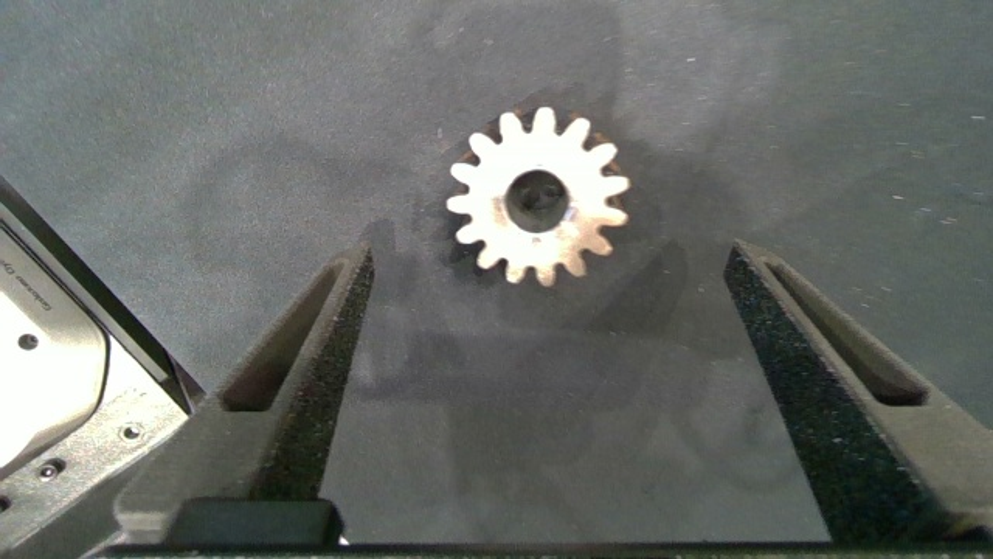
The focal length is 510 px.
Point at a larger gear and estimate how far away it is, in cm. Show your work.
Location: (536, 149)
Edge pixels: (483, 241), (603, 142)
Size in pixels = √((603 − 483)² + (241 − 142)²) = 156 px
Actual size ≈ 3.6 cm
Depth = focal length × actual size / size in pixels = 510 × 3.6 / 156 = 11.8 cm
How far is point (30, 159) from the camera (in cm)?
14.7
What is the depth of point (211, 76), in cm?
13.6
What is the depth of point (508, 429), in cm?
17.1
